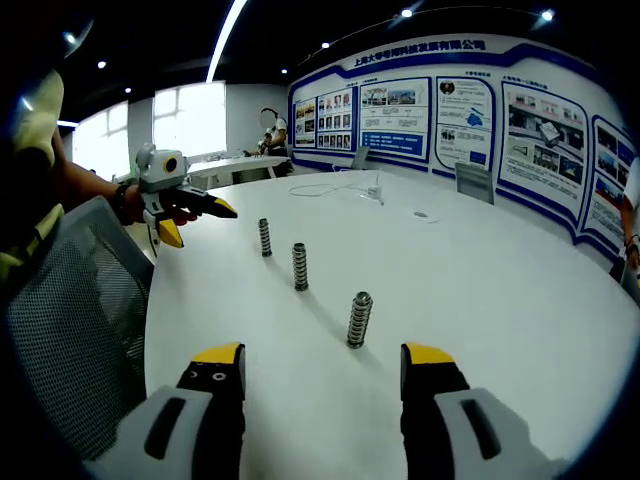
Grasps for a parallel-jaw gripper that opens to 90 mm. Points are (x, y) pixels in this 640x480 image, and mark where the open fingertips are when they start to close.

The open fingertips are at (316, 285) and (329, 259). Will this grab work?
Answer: No

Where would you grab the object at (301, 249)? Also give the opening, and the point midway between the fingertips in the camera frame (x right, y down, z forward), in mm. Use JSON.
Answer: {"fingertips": [[277, 268], [323, 268]], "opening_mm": 53, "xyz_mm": [-27, 24, 241]}

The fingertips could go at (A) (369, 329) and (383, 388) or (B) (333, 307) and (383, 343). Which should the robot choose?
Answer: B

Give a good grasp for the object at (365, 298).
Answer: [[329, 327], [385, 319]]

